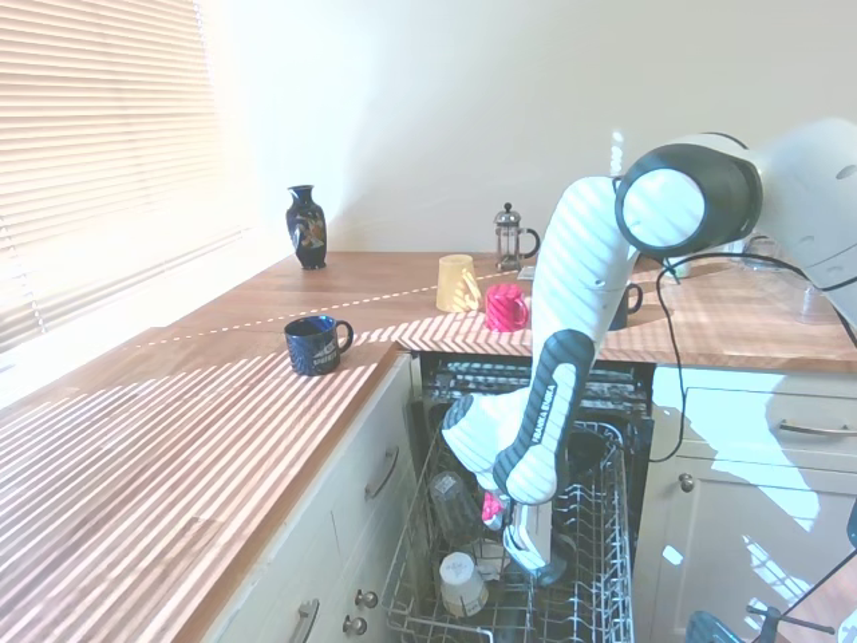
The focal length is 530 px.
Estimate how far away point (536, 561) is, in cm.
78.5
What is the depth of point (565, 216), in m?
0.607
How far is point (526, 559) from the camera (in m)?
0.788
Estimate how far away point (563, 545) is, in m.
0.878
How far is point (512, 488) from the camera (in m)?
0.687
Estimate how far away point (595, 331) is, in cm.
62.5
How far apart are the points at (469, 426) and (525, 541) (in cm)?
18.8
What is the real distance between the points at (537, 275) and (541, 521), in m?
0.413
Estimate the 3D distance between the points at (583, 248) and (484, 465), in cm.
36.2
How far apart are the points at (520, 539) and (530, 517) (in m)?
0.044
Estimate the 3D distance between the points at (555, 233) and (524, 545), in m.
0.458
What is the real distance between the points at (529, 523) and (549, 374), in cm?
29.6
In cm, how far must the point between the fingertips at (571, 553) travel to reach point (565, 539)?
3.4
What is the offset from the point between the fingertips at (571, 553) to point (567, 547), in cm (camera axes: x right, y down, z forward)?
-1.4, -2.3, -2.7
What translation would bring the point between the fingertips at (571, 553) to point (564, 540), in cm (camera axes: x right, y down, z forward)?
-1.7, -3.3, -2.4
